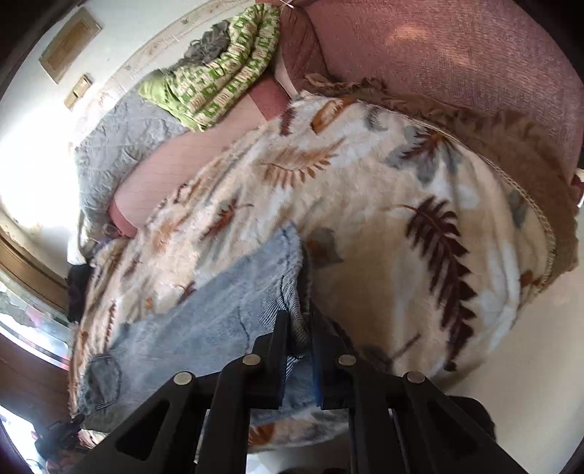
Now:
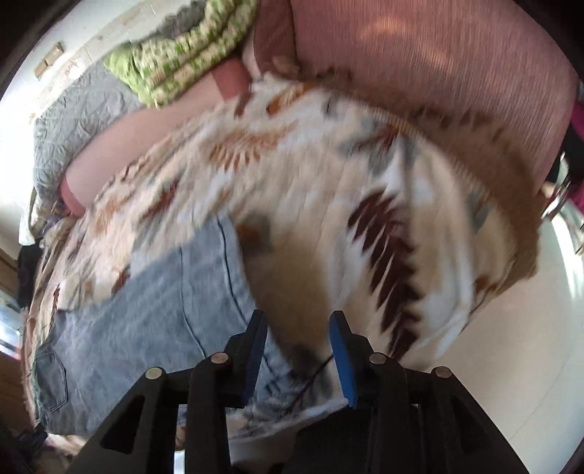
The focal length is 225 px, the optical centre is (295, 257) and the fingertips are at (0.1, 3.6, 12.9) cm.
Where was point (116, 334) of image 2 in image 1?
[179, 338]
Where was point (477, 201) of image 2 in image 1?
[517, 200]
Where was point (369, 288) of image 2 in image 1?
[429, 290]
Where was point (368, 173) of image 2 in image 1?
[418, 181]
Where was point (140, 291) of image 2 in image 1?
[207, 299]
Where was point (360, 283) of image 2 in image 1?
[421, 285]
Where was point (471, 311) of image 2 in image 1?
[519, 306]
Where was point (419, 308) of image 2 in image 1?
[473, 305]
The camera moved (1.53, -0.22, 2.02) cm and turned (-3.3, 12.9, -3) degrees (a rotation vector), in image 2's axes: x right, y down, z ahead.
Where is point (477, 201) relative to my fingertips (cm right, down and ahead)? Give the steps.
Match in image 1: (517, 200)
Lens distortion: too large to triangulate
Depth by eye: about 17.9 cm
Right of the camera: about 19.7 cm
Down from the camera: about -6.0 cm
From the fingertips = (right, down, depth) - fingertips = (19.7, -6.0, 17.9) - (0.1, 3.6, 12.9) = (19.6, -9.6, 5.0) cm
Between the fingers? no
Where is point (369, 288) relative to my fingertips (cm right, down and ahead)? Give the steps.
Match in image 1: (429, 290)
Lens distortion: too large to triangulate
Depth by eye: about 17.6 cm
Right of the camera: about 6.0 cm
Down from the camera: about 2.6 cm
From the fingertips = (right, down, depth) - fingertips = (6.0, 2.6, 17.6) - (0.1, 3.6, 12.9) = (5.9, -1.0, 4.7) cm
Between the fingers? no
